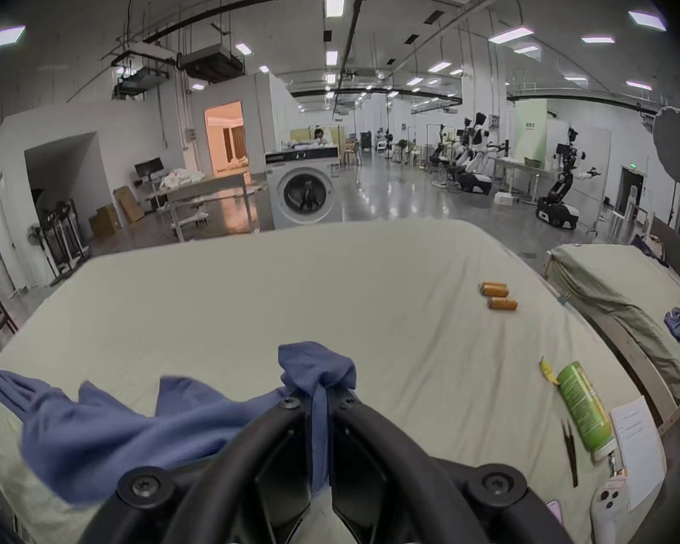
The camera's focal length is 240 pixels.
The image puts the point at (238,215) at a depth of 11.0 feet.
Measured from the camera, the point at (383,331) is 1.4 feet away.
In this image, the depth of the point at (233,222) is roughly 9.8 feet.
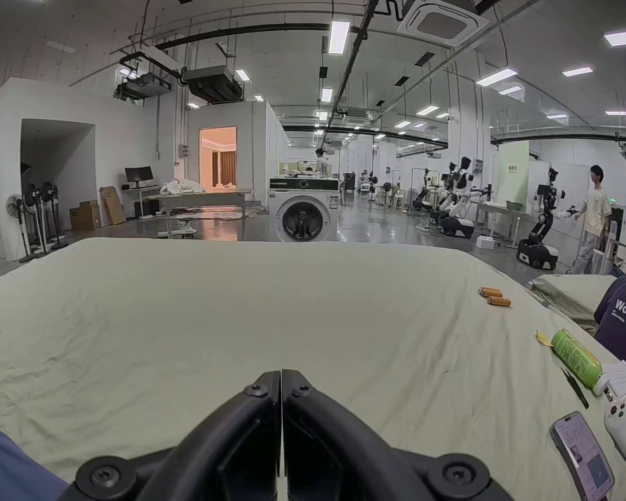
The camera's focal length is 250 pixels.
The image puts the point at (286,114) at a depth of 26.2 feet.
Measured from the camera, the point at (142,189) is 16.2 feet away.
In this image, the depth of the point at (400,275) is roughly 2.4 feet.
